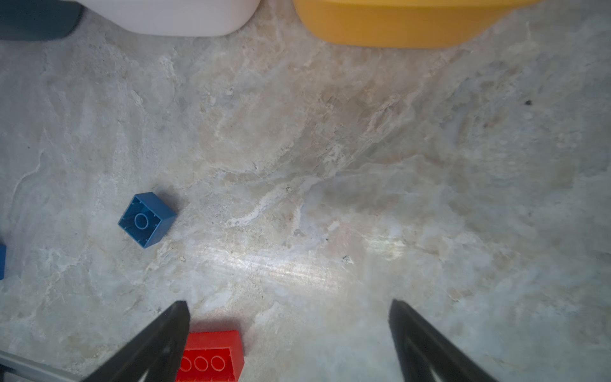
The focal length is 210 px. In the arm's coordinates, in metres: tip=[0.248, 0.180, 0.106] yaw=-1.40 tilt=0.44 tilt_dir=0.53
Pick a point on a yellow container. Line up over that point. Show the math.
Yellow container: at (366, 23)
Spot straight below the gripper: (306, 246)
Error right in the image ≈ 0.039 m
Error up in the image ≈ 0.136 m
Image right, in the arm's axes = (cos(yaw), sin(yaw)) = (cos(-1.40), sin(-1.40)) = (0.170, -0.985)
Image up, in the arm's axes = (-sin(yaw), cos(yaw)) = (0.985, 0.170)
Move = error right × image right + error up × image up = 0.039 × (0.170, -0.985) + 0.136 × (0.985, 0.170) = (0.141, -0.015) m
New position = tip + move = (0.248, 0.180) + (0.141, -0.015) = (0.389, 0.165) m
Distance to move = √(0.141² + (-0.015)²) = 0.142 m
Already lined up (within 0.02 m)? 0.142 ≥ 0.02, so no
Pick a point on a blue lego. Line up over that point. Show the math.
Blue lego: at (147, 219)
Spot straight below the gripper: (306, 246)
Error right in the image ≈ -0.132 m
Error up in the image ≈ 0.023 m
Image right, in the arm's axes = (cos(yaw), sin(yaw)) = (cos(-1.40), sin(-1.40)) = (0.170, -0.985)
Image up, in the arm's axes = (-sin(yaw), cos(yaw)) = (0.985, 0.170)
Move = error right × image right + error up × image up = -0.132 × (0.170, -0.985) + 0.023 × (0.985, 0.170) = (0.000, 0.134) m
New position = tip + move = (0.248, 0.180) + (0.000, 0.134) = (0.248, 0.314) m
Distance to move = √(0.000² + 0.134²) = 0.134 m
Already lined up (within 0.02 m)? 0.134 ≥ 0.02, so no
